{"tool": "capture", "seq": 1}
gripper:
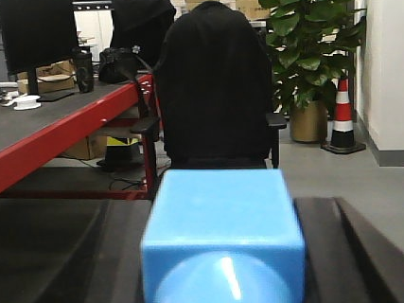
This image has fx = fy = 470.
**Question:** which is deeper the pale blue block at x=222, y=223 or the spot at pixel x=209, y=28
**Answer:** The spot at pixel x=209, y=28.

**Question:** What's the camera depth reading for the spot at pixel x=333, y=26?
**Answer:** Approx. 9.8 ft.

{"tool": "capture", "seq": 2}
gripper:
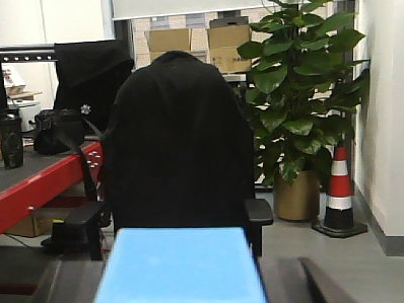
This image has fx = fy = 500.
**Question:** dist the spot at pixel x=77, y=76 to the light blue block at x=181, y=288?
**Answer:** Approx. 7.2 ft.

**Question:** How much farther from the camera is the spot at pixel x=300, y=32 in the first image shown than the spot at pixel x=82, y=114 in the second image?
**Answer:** 2.4 ft.

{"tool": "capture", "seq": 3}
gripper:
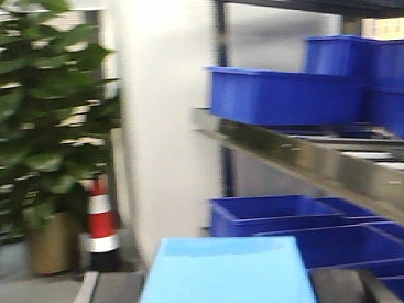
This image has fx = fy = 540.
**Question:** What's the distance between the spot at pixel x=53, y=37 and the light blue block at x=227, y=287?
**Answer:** Approx. 9.3 ft.

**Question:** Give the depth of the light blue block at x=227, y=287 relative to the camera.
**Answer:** Approx. 0.3 ft.

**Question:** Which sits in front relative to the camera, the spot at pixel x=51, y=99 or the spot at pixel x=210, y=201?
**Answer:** The spot at pixel x=210, y=201.

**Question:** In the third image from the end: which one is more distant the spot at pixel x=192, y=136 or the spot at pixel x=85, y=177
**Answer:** The spot at pixel x=85, y=177.

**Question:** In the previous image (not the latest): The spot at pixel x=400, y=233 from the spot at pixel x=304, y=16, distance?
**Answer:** Approx. 4.1 ft.

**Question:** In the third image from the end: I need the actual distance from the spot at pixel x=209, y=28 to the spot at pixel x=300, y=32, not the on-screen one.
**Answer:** Approx. 3.8 ft.

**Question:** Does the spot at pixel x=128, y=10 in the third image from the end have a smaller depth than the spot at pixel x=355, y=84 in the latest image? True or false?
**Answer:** False.

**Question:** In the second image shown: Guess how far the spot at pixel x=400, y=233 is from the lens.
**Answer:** Approx. 8.1 ft.

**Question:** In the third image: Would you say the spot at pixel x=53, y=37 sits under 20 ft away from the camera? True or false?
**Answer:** True.

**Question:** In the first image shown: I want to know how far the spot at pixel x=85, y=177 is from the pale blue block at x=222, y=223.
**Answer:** Approx. 10.0 ft.

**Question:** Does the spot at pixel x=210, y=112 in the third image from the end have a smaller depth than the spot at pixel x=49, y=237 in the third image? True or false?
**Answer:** True.

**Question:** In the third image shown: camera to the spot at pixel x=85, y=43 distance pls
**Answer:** Approx. 9.3 ft.

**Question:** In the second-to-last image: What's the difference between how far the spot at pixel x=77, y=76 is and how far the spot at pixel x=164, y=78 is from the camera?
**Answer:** Approx. 1.4 ft.

